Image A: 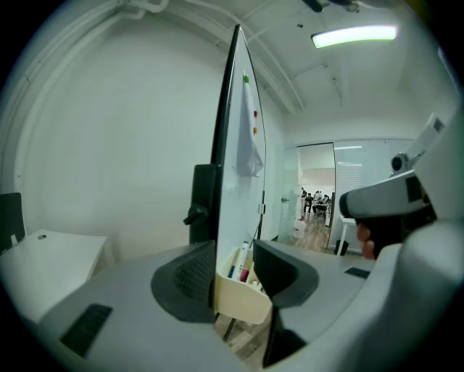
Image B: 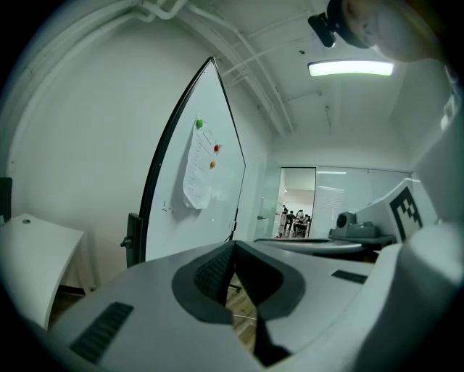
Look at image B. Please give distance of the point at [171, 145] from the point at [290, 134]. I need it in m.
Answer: 3.1
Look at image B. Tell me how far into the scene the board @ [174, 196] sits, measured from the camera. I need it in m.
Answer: 0.3
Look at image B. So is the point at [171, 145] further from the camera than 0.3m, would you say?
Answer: no
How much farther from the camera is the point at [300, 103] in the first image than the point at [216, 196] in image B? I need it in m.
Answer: 1.4
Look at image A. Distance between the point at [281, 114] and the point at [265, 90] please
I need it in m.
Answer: 0.8
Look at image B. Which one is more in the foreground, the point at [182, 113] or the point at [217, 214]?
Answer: point at [182, 113]
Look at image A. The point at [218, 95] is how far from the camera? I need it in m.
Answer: 1.0
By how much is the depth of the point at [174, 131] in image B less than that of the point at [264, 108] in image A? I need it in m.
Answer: 1.5
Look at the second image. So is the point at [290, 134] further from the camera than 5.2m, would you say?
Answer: no
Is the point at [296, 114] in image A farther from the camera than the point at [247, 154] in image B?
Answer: yes
